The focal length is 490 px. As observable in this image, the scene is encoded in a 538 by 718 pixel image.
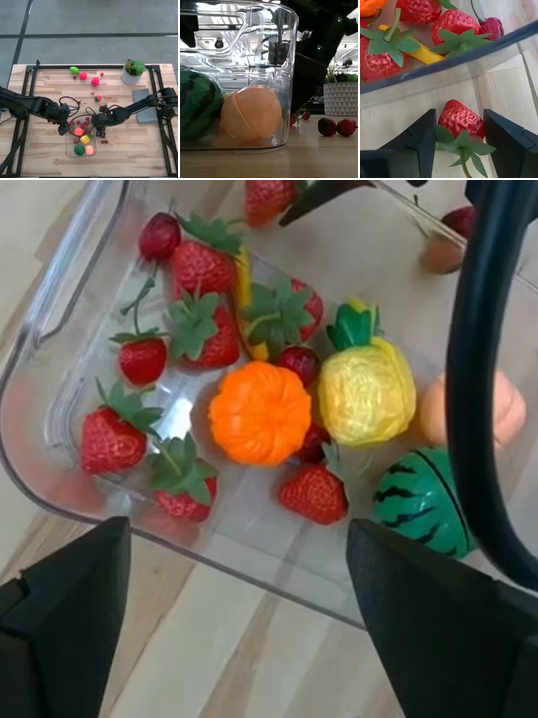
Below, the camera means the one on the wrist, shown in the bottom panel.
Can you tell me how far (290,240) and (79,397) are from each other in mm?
149

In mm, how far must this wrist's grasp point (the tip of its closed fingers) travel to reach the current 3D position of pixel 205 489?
120

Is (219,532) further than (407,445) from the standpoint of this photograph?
No

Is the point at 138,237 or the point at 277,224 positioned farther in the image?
the point at 277,224

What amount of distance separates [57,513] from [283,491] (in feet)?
0.39

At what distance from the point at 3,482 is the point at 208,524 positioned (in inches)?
4.28

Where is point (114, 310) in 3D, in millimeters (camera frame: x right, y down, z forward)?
(-81, -72, 244)

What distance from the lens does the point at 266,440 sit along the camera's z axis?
0.23 metres

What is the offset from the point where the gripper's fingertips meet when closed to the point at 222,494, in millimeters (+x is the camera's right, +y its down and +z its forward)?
(-20, 5, 157)

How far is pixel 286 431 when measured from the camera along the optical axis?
0.24 m

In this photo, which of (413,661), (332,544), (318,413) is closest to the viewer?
(413,661)

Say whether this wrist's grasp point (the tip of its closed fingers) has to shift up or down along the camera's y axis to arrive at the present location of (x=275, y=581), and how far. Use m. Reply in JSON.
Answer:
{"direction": "down", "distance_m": 0.055}

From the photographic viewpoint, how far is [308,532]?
11.28 inches

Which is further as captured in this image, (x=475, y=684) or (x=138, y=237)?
(x=138, y=237)

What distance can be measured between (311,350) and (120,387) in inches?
4.04

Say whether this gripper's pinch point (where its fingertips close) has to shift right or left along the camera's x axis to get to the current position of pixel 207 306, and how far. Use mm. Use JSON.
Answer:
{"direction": "left", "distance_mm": 23}

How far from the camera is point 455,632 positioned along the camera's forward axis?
74 mm

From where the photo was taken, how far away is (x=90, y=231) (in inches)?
9.43

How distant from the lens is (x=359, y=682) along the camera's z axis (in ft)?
0.98

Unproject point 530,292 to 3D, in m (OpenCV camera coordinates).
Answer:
(0.168, -0.102, 0.345)

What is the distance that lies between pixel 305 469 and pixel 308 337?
0.227 feet

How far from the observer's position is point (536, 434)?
34.8cm

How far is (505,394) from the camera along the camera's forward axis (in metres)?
0.28

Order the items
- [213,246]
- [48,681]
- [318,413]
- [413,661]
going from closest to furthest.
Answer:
1. [48,681]
2. [413,661]
3. [213,246]
4. [318,413]

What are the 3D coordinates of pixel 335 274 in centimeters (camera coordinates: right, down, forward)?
(3.7, -10.2, 29.2)

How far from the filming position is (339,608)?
0.29 m

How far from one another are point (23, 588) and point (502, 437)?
0.870 ft
